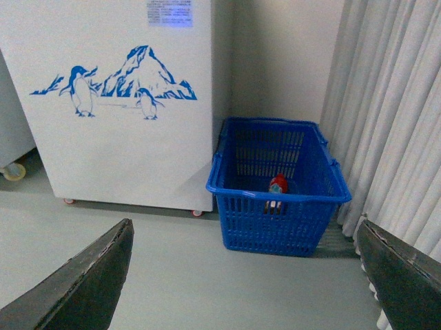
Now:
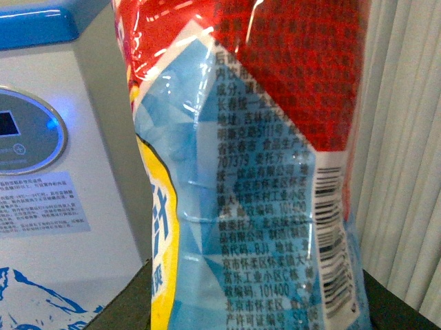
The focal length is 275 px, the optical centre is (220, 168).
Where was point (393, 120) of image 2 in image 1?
out of view
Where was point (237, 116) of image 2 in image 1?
out of view
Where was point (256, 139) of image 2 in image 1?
out of view
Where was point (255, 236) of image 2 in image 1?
out of view
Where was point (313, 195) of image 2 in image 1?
out of view
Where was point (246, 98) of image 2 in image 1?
out of view
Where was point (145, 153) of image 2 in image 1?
out of view
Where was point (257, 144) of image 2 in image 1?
out of view
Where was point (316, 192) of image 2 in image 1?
out of view
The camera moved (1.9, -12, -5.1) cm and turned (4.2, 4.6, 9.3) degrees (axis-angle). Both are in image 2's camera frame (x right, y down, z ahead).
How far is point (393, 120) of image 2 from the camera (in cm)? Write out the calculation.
In image 1: out of view, so can't triangulate
Depth ≈ 44.7 cm
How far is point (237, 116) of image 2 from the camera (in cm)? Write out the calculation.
In image 1: out of view, so can't triangulate
Depth ≈ 5.9 cm
